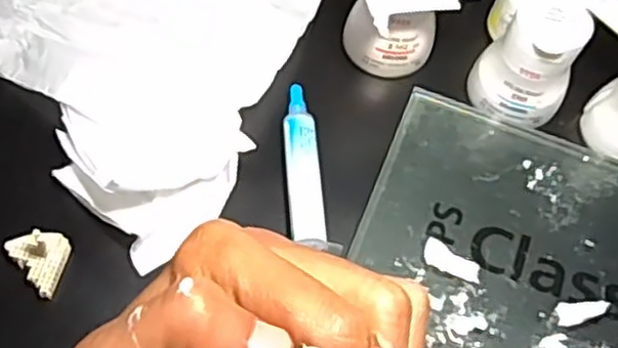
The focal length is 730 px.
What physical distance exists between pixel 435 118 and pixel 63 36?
211 mm

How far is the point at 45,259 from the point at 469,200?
21.3 cm

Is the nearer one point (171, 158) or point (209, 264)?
point (209, 264)

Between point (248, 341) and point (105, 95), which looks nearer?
point (248, 341)

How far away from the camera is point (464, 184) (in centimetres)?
38.6

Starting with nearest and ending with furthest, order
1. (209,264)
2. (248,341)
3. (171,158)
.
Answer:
(248,341) → (209,264) → (171,158)

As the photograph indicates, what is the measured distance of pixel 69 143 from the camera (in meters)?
0.364

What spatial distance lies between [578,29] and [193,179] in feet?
0.667

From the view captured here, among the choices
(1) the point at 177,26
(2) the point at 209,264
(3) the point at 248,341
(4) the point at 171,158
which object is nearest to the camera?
(3) the point at 248,341

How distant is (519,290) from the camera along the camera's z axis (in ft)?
1.161

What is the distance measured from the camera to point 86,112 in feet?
1.228

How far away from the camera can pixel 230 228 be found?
208 millimetres

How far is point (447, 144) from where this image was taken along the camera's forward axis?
39.7cm

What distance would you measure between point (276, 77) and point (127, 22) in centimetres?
9.3

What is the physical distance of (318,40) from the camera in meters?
0.425

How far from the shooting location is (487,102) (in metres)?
0.404

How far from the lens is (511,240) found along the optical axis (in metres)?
0.373

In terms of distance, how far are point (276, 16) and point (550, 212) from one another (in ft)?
0.590

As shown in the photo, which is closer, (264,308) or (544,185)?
(264,308)

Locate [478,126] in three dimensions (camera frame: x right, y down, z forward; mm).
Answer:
(91, -26, 405)

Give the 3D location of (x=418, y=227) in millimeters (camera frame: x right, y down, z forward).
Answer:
(54, 27, 367)

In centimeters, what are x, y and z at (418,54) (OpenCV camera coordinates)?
(6.0, -6.6, 40.8)

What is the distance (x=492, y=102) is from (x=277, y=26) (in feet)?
0.409
